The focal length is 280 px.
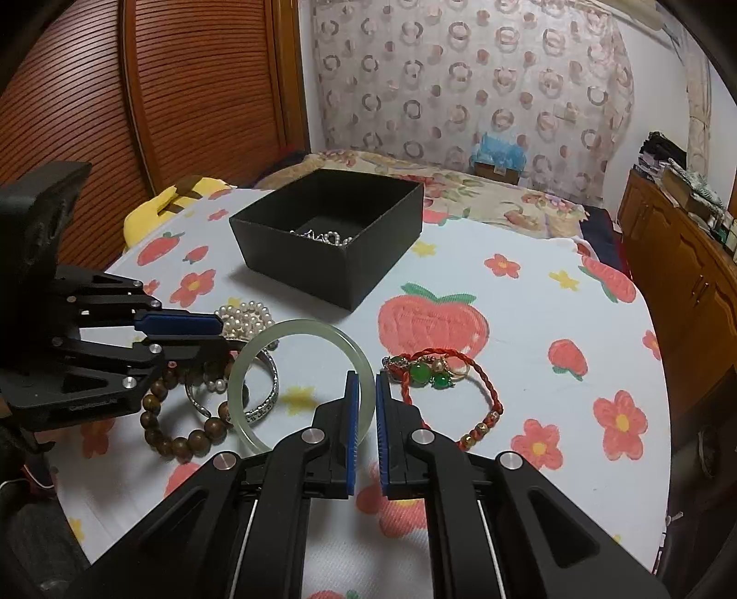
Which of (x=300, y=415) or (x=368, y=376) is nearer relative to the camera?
(x=368, y=376)

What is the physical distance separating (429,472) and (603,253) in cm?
105.4

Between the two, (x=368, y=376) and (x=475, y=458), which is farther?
(x=368, y=376)

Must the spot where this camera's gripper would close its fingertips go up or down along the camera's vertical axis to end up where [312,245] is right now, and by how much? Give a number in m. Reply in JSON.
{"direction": "up", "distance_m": 0.080}

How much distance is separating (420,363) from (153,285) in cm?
29.9

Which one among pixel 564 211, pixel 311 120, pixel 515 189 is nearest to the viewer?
pixel 564 211

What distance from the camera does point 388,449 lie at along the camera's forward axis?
3.00 inches

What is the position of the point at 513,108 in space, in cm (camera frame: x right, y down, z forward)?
(96.5, -133.9, 133.6)

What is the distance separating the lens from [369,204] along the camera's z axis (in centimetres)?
27.8

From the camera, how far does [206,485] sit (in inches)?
2.10

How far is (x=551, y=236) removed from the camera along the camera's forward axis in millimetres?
815

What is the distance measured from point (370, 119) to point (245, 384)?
2.223 meters

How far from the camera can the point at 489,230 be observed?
0.932 feet

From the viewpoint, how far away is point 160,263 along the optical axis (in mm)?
289

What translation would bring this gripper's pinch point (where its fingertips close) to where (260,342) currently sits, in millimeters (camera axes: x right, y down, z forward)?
(-53, -21, 1)

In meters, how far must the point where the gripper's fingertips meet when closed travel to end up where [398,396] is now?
0.039

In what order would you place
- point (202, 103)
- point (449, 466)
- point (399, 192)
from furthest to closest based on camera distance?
point (202, 103) > point (399, 192) > point (449, 466)

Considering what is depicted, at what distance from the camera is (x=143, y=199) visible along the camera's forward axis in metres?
0.691

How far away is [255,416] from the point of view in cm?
14.6

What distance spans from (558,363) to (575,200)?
2.029 metres

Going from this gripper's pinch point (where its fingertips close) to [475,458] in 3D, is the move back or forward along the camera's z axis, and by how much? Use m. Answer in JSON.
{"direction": "back", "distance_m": 0.059}

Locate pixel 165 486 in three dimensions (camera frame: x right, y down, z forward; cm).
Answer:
(-12.5, 10.9, 11.6)

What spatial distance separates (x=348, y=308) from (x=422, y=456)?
5.77 inches

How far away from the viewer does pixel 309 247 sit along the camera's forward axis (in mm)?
185

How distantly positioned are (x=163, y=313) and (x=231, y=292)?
0.097 m

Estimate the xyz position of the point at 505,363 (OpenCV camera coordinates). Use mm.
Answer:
(91, 35, 170)
